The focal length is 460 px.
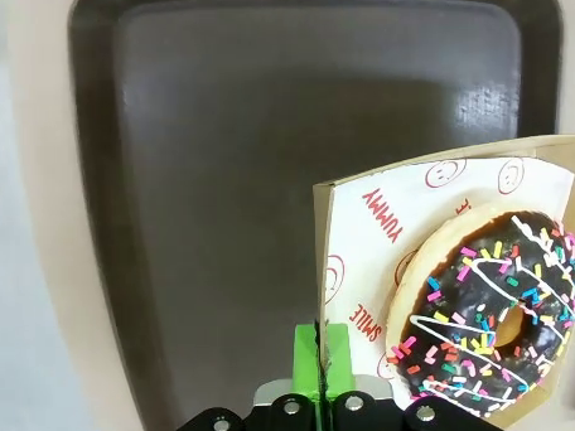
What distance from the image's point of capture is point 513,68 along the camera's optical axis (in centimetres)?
24.5

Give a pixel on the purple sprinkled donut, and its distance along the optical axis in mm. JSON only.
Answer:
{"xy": [494, 311], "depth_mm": 148}

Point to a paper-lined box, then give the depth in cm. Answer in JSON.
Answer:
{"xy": [383, 212], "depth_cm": 13.9}

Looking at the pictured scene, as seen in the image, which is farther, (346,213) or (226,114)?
(226,114)

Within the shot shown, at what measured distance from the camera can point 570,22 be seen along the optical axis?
0.23 meters

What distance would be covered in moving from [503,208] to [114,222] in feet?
0.78

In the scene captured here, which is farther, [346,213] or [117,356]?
[117,356]

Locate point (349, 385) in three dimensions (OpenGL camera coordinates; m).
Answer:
(0.016, -0.043, -0.110)

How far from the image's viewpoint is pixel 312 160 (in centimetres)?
27.5

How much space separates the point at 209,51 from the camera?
10.07 inches

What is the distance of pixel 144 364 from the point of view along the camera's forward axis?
0.33 meters

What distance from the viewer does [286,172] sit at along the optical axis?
278mm

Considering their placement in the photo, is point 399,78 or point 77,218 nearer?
point 399,78

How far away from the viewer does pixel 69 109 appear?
0.27 meters

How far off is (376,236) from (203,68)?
170mm

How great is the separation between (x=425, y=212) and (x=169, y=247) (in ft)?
0.66

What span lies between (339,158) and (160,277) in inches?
5.83

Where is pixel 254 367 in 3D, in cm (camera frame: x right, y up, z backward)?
(-2.6, -11.4, -33.0)

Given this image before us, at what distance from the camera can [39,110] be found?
0.28 m
